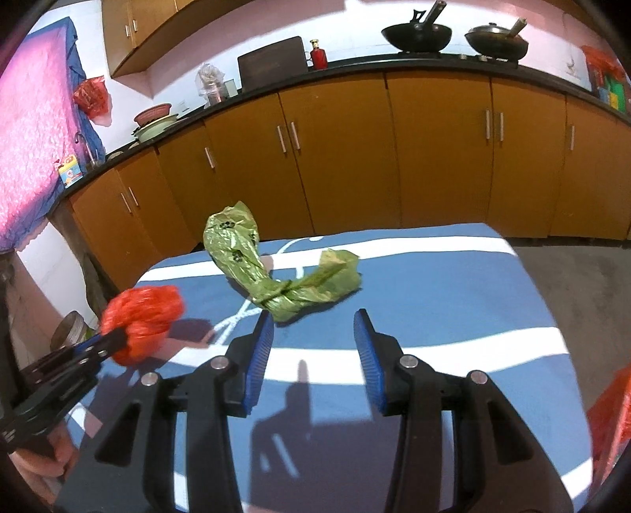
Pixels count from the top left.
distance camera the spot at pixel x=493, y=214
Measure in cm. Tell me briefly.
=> 76.8 cm or so.
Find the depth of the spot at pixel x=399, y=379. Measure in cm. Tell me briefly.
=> Approximately 7.0 cm.
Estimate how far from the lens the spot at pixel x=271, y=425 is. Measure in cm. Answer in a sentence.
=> I'd say 13.7 cm.
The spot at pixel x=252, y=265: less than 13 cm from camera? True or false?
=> false
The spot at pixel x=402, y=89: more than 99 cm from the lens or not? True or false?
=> false
